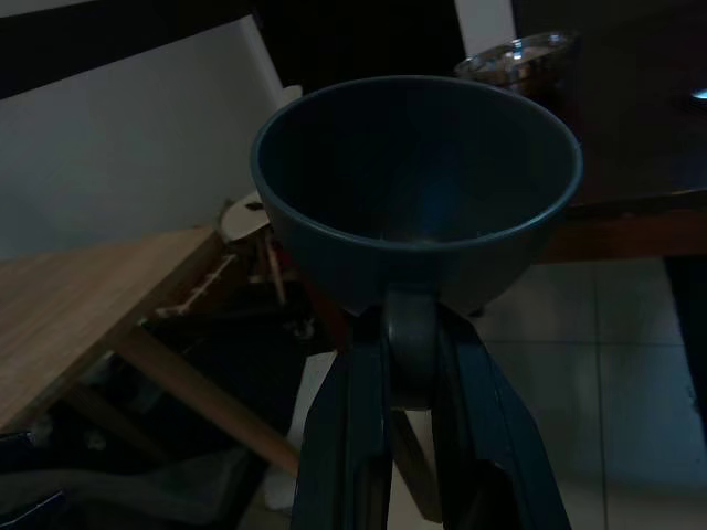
Point (410, 225) and point (182, 507): how much farther off is the second one? Use a full sentence.
Taking point (410, 225) as the reference, point (182, 507) is farther away by 752 millimetres.
Need depth of point (45, 352) from the camera. Use a full sentence.
Point (45, 352) appears at a camera distance of 495 millimetres.
please estimate depth for point (217, 398)
Use a full sentence.
In this image, the depth of point (217, 398) is roughly 686 millimetres.
What distance separates point (101, 498) from the camera? Use a full sentence.
Along the camera's viewing axis, point (101, 498) is 777 millimetres out.
Work out which of point (674, 420) and point (273, 504) is closer to the camera. Use a full sentence.
Of point (674, 420) and point (273, 504), the shallower in depth is point (674, 420).
Point (217, 398) and point (674, 420): distance? Tell me briefly.
Straight-line distance, point (217, 398) to point (674, 420): 854 millimetres.
